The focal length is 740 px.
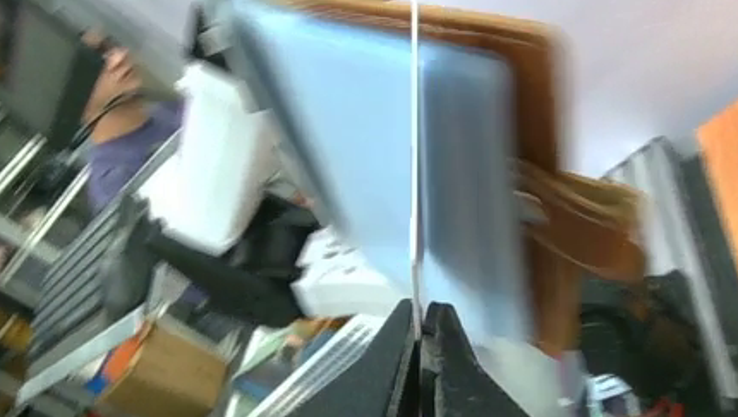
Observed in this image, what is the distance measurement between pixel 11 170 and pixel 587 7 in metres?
4.319

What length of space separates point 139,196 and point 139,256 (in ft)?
0.357

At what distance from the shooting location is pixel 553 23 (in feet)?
2.394

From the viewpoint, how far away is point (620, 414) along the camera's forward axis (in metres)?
0.587

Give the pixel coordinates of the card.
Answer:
(416, 157)

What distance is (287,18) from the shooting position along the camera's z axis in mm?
145

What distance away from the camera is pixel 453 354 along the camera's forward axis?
109 millimetres

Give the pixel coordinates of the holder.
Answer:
(541, 71)

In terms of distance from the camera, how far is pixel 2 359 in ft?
14.929

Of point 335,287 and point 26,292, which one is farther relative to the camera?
point 26,292

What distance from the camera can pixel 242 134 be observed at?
474 millimetres

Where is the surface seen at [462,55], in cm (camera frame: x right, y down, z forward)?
(1.7, -2.7, 12.8)

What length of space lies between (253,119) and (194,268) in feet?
0.521

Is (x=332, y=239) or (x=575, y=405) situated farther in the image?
(x=575, y=405)

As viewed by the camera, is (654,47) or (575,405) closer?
(575,405)

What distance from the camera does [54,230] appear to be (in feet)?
14.693

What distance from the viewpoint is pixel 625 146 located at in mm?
802

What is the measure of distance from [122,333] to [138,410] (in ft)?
12.870

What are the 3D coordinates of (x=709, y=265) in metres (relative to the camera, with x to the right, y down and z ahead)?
(0.298, 0.050, 0.615)
